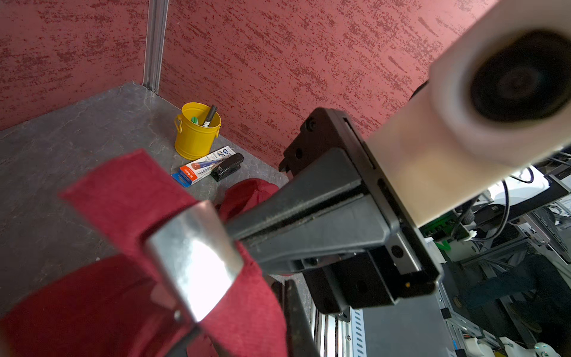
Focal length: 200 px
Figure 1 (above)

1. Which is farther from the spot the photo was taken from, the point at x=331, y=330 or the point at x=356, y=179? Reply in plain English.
The point at x=331, y=330 is the more distant one.
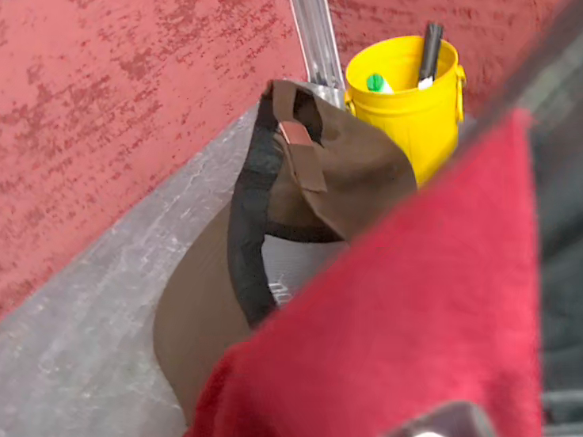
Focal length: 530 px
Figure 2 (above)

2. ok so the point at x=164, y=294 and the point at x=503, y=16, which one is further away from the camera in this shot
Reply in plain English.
Looks like the point at x=503, y=16.
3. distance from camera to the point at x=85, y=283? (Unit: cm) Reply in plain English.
That's 54.9 cm.
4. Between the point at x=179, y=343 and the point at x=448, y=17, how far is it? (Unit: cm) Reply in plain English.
Around 44.6 cm, point to point.
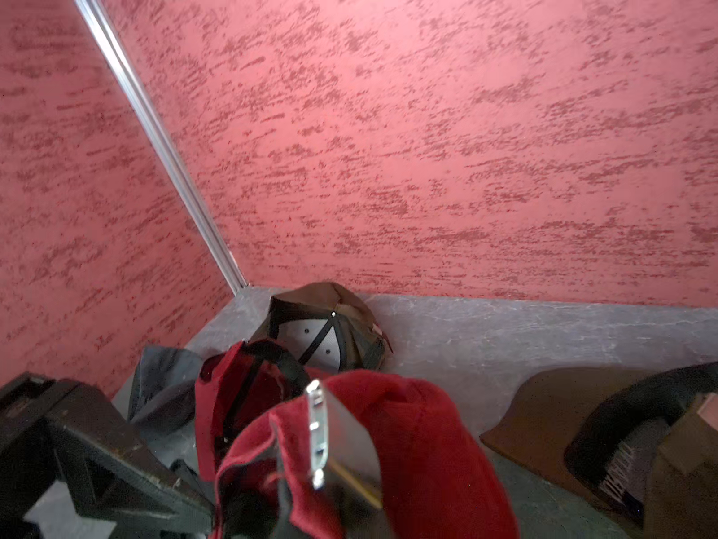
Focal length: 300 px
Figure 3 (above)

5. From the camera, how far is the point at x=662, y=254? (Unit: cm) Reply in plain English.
I'd estimate 43.5 cm.
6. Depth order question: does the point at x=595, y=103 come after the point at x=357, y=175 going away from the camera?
Nope.
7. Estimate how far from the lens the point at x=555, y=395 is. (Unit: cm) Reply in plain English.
Roughly 38.4 cm from the viewpoint.
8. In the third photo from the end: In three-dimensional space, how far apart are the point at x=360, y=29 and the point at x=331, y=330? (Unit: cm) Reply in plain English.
Looks like 68.2 cm.
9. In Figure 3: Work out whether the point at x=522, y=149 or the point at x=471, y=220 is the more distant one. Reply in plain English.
The farther one is the point at x=471, y=220.
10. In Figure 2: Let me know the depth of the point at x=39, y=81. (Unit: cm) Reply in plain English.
The depth is 53.0 cm.
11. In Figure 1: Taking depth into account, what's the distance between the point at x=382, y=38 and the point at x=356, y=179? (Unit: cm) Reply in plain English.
I get 56.5 cm.
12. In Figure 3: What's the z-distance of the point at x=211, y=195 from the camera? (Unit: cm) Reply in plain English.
That's 77.0 cm.
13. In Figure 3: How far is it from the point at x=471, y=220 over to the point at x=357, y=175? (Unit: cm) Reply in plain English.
Somewhere around 21.0 cm.
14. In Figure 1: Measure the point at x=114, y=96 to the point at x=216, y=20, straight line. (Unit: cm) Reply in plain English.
Close to 34.0 cm.
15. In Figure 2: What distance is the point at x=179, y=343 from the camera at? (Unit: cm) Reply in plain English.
Approximately 44.3 cm.
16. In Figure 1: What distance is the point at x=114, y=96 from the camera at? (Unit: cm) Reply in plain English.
I'd say 55.2 cm.
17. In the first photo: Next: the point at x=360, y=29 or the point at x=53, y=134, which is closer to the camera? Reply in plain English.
the point at x=53, y=134
